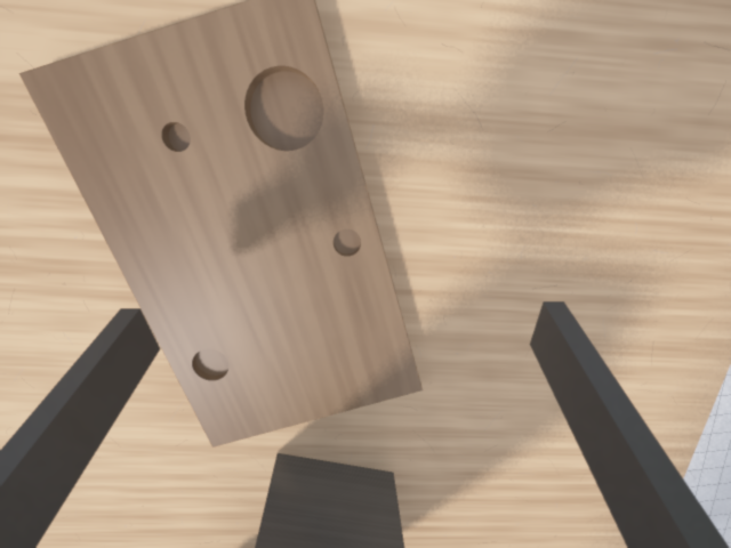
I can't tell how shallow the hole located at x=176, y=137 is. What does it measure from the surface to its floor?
~0.5 cm

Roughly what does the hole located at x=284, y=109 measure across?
~2.7 cm

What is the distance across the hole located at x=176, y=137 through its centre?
~1.0 cm

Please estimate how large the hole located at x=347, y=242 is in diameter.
~1.1 cm

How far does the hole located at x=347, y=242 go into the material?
~0.4 cm

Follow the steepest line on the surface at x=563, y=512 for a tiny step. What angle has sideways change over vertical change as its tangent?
~90 deg

